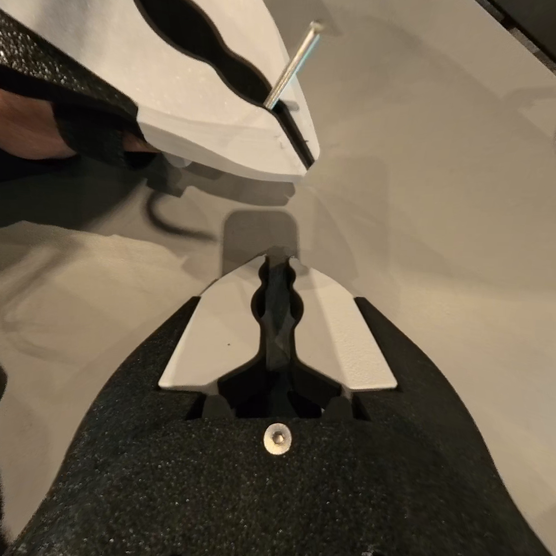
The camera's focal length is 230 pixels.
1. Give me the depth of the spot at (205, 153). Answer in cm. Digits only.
7.7
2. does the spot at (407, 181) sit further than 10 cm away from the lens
Yes.
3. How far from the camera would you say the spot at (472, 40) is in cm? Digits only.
21.3
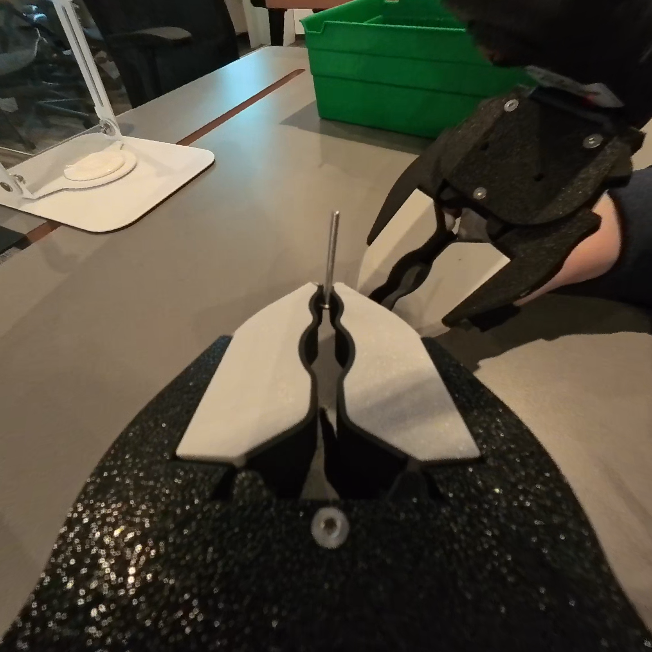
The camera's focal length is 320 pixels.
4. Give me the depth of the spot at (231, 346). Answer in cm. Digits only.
9.2
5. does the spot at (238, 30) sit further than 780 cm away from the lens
No.
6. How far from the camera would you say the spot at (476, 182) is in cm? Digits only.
14.6
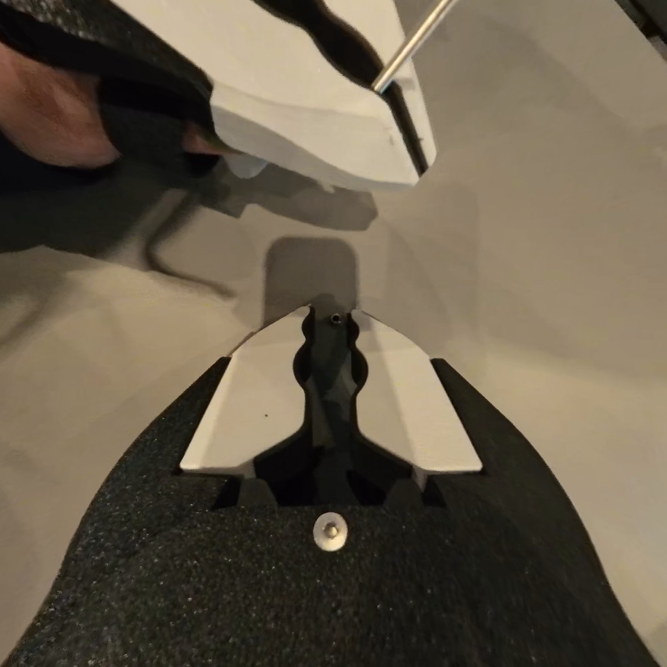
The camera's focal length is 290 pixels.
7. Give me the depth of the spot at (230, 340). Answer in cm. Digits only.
14.1
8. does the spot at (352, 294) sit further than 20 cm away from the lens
No.
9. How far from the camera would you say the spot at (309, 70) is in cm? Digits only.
6.6
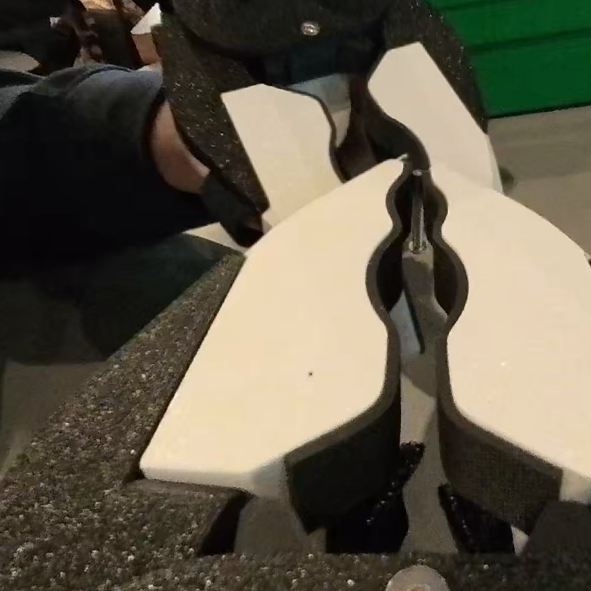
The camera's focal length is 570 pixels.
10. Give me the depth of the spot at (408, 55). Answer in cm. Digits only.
17.5
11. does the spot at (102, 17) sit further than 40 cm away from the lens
Yes.
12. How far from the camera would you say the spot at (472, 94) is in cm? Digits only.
17.0
